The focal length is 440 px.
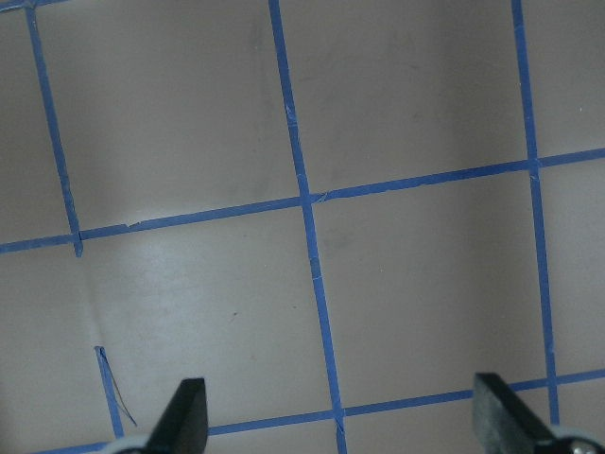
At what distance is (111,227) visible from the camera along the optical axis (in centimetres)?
46.4

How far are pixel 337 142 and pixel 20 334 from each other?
40.1 centimetres

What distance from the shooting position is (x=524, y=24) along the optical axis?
17.19 inches

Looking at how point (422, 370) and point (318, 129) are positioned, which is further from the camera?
point (422, 370)

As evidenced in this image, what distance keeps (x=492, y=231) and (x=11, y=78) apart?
521 millimetres

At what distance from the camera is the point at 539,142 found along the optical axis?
1.481 feet

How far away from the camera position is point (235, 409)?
1.605 feet

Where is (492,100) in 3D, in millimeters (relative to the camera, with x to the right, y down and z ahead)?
(190, -128, 446)

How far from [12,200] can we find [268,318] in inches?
11.71

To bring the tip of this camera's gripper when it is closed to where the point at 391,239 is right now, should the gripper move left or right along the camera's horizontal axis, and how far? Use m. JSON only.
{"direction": "right", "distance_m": 0.081}

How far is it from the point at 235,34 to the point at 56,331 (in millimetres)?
369

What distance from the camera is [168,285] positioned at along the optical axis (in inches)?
18.57

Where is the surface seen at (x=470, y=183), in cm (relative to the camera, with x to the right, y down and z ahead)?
(17.2, -4.6, 45.7)

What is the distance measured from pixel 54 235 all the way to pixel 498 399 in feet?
1.539

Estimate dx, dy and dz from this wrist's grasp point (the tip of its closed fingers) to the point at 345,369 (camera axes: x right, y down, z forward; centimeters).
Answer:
(3.3, 9.9, 32.3)

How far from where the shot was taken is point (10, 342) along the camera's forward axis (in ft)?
1.575

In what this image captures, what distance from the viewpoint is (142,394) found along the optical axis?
0.487m

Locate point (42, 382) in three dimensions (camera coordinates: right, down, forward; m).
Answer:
(-0.291, 0.173, 0.486)

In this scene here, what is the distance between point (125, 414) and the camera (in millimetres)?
490

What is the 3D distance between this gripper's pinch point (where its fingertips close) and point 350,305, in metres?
0.317

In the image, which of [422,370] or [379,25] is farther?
[422,370]

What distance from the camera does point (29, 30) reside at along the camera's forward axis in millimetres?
439

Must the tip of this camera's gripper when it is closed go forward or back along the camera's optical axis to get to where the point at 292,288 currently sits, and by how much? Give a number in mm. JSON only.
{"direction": "forward", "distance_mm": 312}

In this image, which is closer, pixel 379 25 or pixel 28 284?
pixel 379 25

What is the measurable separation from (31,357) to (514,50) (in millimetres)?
606
